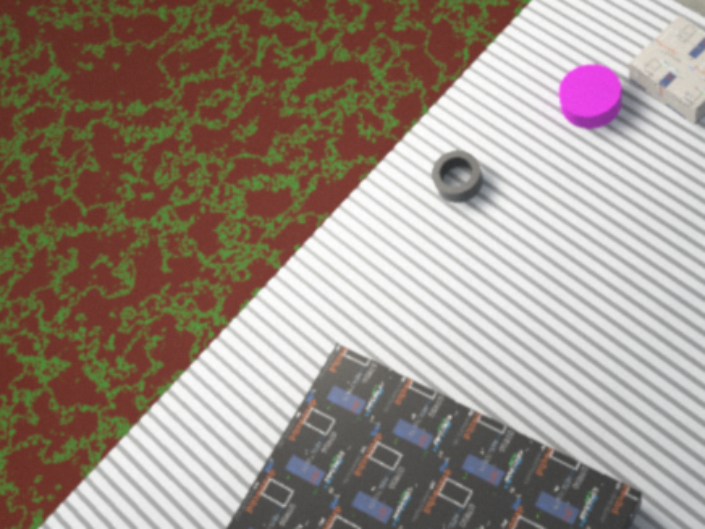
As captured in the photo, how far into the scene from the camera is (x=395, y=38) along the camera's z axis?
2028 millimetres

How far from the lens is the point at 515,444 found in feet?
2.311

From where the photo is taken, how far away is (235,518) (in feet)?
2.453

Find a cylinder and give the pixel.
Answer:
[591, 96]

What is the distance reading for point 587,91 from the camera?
0.857 metres

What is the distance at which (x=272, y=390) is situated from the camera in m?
0.850

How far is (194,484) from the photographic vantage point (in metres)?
0.834

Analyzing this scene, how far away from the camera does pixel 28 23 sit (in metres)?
2.342
